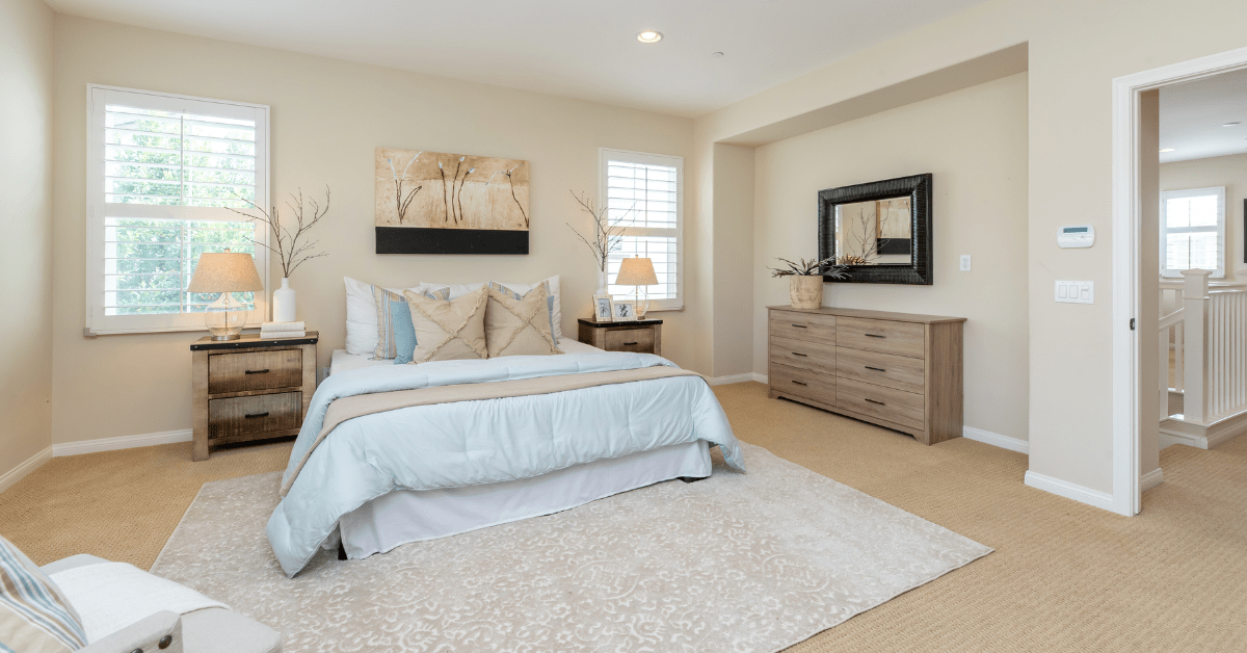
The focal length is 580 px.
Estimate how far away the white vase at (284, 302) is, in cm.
378.1
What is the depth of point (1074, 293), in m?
2.814
